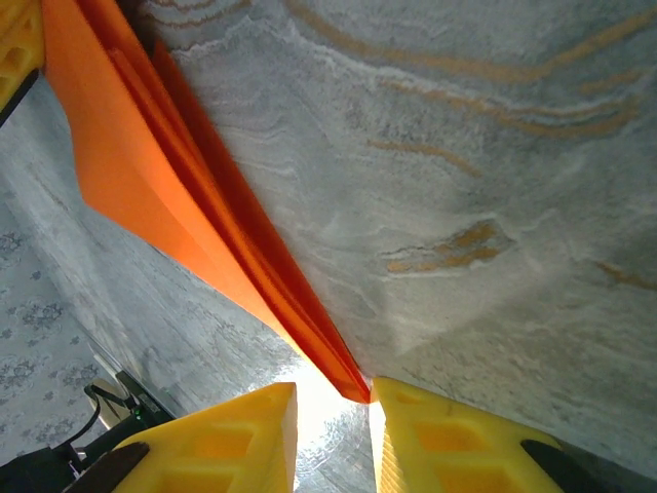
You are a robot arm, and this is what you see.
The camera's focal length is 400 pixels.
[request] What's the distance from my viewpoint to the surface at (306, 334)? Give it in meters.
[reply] approximately 0.099 m
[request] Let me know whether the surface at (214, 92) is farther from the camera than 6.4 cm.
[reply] yes
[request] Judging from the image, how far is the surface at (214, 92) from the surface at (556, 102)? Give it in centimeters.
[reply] approximately 6.7 cm
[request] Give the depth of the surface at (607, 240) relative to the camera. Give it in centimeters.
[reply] approximately 4.5 cm
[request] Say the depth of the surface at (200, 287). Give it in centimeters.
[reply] approximately 14.7 cm
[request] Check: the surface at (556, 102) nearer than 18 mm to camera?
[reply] no
